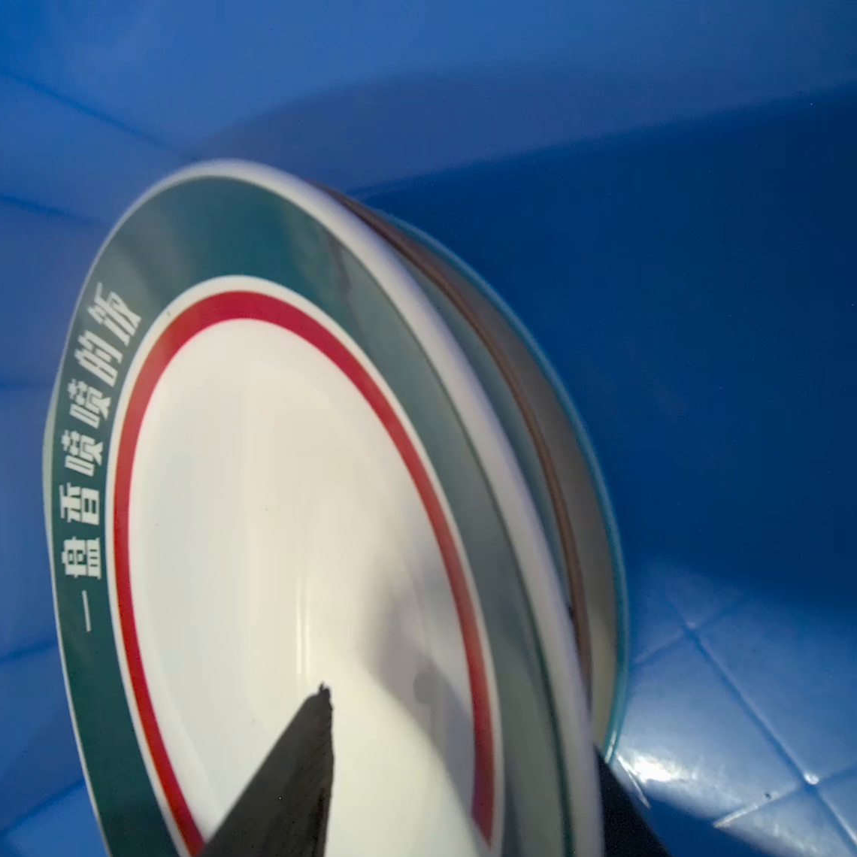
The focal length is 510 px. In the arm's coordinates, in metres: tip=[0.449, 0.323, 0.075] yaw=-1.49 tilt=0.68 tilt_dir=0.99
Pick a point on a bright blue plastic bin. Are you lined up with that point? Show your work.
Bright blue plastic bin: pixel (803, 217)
Where the gripper would land if lowered straight down: (444, 706)
Offset right in the picture ≈ 0.056 m
Offset up in the picture ≈ 0.090 m
Picture right, in the arm's axes = (cos(yaw), sin(yaw)) = (cos(-1.49), sin(-1.49)) = (0.081, -0.997)
Picture up, in the arm's axes = (-sin(yaw), cos(yaw)) = (0.997, 0.081)
Move = offset right * picture right + offset up * picture up = 0.056 * (0.081, -0.997) + 0.090 * (0.997, 0.081) = (0.094, -0.049) m
Target = tip + move = (0.449, 0.323) + (0.094, -0.049) = (0.543, 0.274) m
Distance to move = sqrt(0.094^2 + (-0.049)^2) = 0.106 m
Lined up (within 0.02 m)? 0.106 >= 0.02, so no
